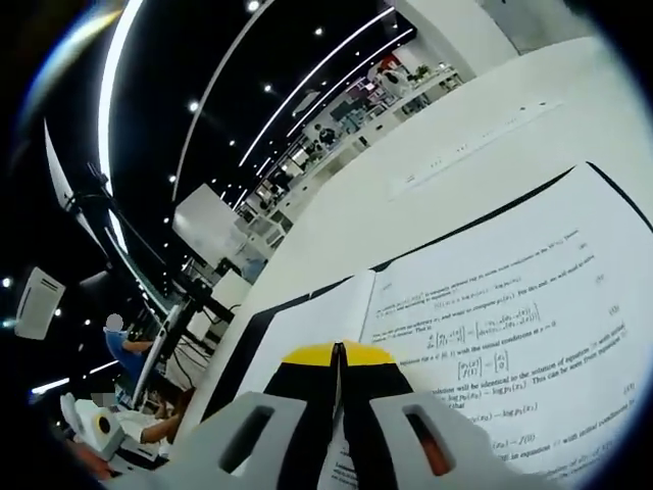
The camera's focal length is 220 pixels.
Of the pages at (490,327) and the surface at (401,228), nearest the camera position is the pages at (490,327).
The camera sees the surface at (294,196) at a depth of 105.9 in.
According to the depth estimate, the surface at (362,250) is 9.4 in from the camera.
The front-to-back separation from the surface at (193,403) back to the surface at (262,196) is 185.9 in.
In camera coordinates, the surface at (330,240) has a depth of 13.7 in.
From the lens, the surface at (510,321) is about 2.6 in away.
